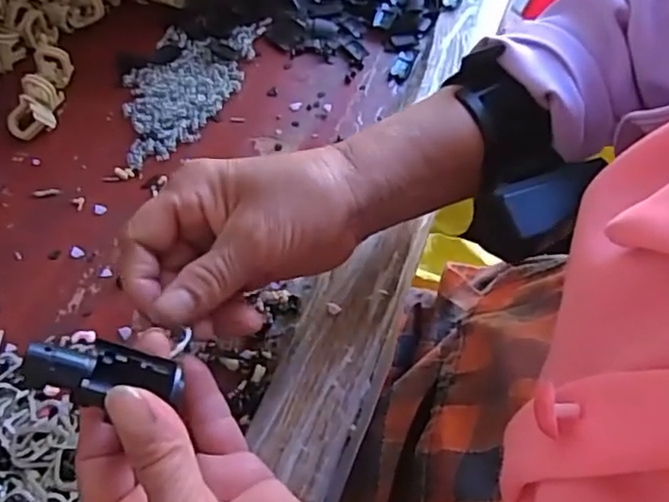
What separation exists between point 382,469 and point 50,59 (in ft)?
1.098

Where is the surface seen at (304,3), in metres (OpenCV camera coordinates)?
(-0.023, -0.186, 0.473)

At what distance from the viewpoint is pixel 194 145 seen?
0.394 m

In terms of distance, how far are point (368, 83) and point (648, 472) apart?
0.338 m

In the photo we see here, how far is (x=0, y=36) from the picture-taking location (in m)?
0.403

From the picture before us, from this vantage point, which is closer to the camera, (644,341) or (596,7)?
(644,341)

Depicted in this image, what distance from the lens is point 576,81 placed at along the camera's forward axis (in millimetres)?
291

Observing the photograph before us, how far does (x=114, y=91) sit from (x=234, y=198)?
20.7 cm

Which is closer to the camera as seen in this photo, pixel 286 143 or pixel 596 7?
pixel 596 7

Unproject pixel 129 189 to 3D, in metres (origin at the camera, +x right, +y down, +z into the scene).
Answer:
(-0.122, -0.037, 0.371)

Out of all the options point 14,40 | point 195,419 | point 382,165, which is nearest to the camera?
point 195,419

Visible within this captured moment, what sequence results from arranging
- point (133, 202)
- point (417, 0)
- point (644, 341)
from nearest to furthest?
point (644, 341)
point (133, 202)
point (417, 0)

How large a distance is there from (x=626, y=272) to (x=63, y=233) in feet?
0.953

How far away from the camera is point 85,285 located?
0.335 m

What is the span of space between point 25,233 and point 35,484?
14.3 cm

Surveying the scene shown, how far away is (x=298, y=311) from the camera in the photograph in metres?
0.331

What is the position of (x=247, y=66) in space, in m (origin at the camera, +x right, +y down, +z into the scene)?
(-0.062, -0.129, 0.438)

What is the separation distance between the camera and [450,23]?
46.1 centimetres

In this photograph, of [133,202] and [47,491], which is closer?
[47,491]

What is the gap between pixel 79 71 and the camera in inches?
16.49

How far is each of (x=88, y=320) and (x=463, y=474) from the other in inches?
7.80

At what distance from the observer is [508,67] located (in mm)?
296

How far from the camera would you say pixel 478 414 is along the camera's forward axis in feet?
0.990
